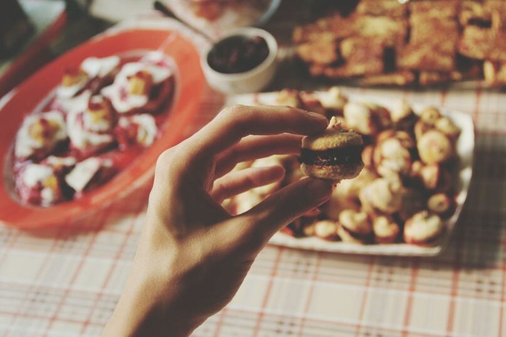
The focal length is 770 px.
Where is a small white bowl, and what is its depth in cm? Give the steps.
Pixel: (249, 76)
Edge pixels: (212, 86), (277, 46)
Apparent span = sqrt((277 - 212)^2 + (86 - 46)^2) = 76 px
Real span: about 8.2 cm
Depth = focal length * real span / apparent span = 770 * 8.2 / 76 = 83.1 cm
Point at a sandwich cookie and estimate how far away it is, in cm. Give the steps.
Pixel: (332, 153)
Edge pixels: (299, 161), (363, 146)
Apparent span = sqrt((363 - 299)^2 + (161 - 146)^2) = 66 px
Real span: about 4.5 cm
Depth = focal length * real span / apparent span = 770 * 4.5 / 66 = 52.5 cm
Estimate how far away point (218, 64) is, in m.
0.839
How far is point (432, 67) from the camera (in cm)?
75.3
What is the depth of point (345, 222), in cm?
65.3
